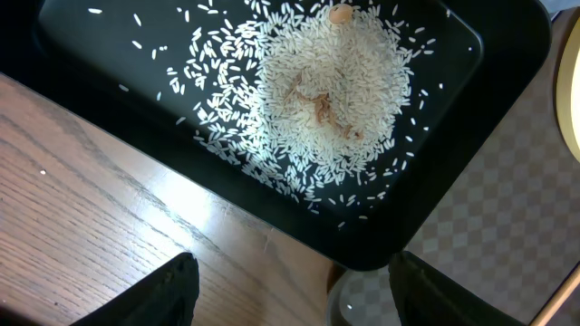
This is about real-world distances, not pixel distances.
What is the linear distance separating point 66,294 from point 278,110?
8.15 inches

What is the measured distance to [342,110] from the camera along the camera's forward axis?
0.638 feet

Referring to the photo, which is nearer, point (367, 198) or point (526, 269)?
point (367, 198)

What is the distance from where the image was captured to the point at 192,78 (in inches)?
7.35

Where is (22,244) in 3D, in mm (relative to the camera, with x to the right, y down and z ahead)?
(-189, 57, 204)

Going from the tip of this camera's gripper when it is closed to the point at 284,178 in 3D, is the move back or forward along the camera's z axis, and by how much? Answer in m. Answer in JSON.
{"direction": "forward", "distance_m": 0.114}

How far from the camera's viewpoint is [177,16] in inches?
6.99

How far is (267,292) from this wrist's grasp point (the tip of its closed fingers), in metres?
0.155

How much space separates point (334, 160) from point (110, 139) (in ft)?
0.500

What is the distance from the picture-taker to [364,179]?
0.706 feet

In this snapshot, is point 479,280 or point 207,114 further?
point 479,280

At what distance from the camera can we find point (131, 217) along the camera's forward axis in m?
0.207

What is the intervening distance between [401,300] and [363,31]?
0.540 ft

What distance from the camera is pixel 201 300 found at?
0.749 ft

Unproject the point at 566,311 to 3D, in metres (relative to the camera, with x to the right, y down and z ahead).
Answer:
(0.247, 0.133, 0.263)

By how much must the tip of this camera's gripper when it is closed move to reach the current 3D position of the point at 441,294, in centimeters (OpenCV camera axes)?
(3.2, -0.6, -3.4)

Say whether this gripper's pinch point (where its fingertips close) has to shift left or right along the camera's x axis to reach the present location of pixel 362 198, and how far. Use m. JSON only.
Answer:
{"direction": "right", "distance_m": 0.053}

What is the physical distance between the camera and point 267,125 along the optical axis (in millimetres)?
197

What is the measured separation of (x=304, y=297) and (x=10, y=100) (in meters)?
0.244

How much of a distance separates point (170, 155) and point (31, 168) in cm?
10.5

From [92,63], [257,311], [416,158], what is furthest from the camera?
[257,311]

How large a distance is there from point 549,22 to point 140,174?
26.5cm

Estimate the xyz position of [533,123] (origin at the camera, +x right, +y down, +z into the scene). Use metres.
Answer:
(0.180, -0.030, 0.218)

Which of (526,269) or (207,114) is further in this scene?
(526,269)

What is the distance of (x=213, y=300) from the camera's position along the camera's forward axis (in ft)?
0.753

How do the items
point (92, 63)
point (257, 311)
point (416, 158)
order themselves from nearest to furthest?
1. point (92, 63)
2. point (416, 158)
3. point (257, 311)

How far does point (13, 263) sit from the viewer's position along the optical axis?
0.206 meters
